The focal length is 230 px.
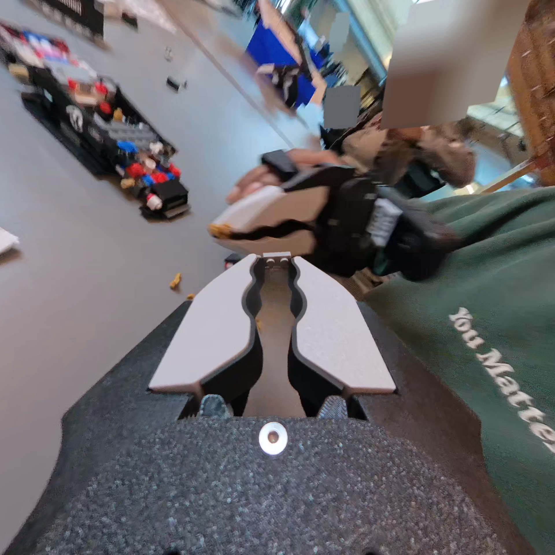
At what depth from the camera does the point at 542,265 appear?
221 mm

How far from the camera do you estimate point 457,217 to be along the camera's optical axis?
0.320m

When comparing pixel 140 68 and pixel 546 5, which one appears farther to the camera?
pixel 546 5

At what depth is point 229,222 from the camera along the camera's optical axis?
16.7 centimetres

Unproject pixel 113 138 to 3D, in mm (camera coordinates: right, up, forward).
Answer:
(-122, 103, 173)

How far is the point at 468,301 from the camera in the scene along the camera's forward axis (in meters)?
0.238

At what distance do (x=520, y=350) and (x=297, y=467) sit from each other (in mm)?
247

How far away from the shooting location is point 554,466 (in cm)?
14.7

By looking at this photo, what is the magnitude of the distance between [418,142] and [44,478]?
1219 mm

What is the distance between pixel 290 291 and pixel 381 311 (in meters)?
0.119

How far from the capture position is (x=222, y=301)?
0.093m

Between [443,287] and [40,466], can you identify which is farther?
[443,287]

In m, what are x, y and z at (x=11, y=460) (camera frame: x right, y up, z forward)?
(-0.105, -0.072, 0.092)

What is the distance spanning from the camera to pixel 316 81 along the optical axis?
102.8cm

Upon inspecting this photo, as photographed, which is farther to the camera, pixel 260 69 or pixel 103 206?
pixel 260 69

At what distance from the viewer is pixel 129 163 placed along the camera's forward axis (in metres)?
0.181

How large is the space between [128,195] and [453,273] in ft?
1.117

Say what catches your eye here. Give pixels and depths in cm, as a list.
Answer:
- grey table [75, 270]: 13.8 cm
- part-dismantled black lego car [105, 141]: 16.6 cm
- small grey plate [277, 254]: 13.4 cm
